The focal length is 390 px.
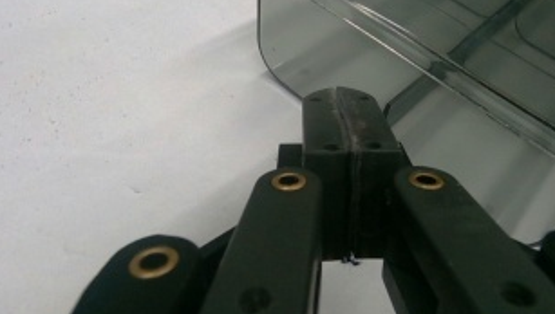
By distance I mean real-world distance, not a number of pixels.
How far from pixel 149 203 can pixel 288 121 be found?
0.057 meters

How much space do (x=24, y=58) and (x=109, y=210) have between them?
78 millimetres

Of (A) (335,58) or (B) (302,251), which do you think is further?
(A) (335,58)

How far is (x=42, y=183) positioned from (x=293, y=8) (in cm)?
9.6

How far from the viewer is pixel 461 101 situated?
102 mm

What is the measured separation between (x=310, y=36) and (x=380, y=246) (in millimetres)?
76

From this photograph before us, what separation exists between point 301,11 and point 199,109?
0.052 meters

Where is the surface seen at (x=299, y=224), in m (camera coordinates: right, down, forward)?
(0.004, 0.011, 0.066)

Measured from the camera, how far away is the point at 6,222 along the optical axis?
0.391 ft

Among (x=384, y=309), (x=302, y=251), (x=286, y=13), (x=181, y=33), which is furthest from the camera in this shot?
(x=181, y=33)

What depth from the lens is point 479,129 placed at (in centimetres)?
10.3

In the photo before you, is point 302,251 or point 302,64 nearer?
point 302,251

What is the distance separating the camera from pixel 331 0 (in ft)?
0.380

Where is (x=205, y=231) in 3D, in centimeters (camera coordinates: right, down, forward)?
(-2.1, 2.3, 12.1)

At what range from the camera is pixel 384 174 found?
0.270 feet

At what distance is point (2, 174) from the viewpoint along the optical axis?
0.420 feet

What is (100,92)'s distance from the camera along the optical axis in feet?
0.492

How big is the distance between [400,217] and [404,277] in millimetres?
14

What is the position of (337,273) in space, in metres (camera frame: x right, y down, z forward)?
(0.018, 0.035, 0.116)

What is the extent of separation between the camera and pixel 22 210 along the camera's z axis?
4.79 inches

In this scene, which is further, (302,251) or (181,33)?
(181,33)

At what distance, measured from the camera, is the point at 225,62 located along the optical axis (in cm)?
16.5

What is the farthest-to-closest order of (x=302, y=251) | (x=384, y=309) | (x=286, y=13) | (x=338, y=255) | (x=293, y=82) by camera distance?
(x=293, y=82) > (x=286, y=13) > (x=384, y=309) > (x=338, y=255) > (x=302, y=251)
